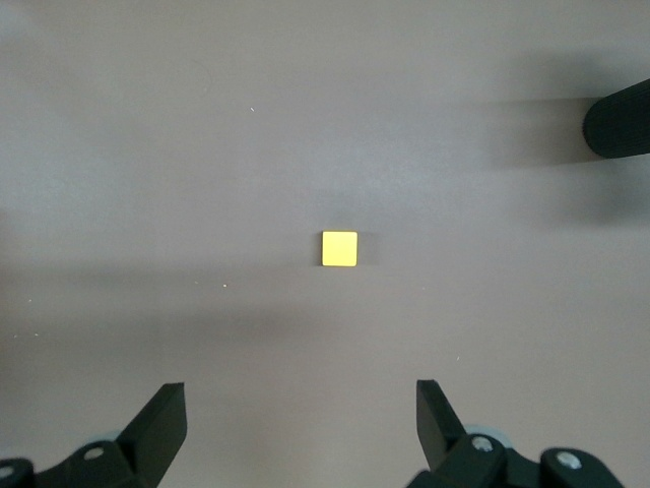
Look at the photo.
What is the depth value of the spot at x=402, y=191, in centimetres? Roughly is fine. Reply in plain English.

From where the picture was taken, the spot at x=402, y=191 is about 61 cm away.

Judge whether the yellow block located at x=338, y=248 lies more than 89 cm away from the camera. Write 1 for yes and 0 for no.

0

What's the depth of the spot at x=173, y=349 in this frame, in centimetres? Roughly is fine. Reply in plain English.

The spot at x=173, y=349 is at a depth of 63 cm.

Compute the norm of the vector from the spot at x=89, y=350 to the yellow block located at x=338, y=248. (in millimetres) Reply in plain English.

The yellow block located at x=338, y=248 lies at a distance from the spot at x=89, y=350 of about 435 mm.

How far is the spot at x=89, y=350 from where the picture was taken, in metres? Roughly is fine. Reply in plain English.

The spot at x=89, y=350 sits 0.63 m from the camera.

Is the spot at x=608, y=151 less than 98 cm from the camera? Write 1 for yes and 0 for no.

1

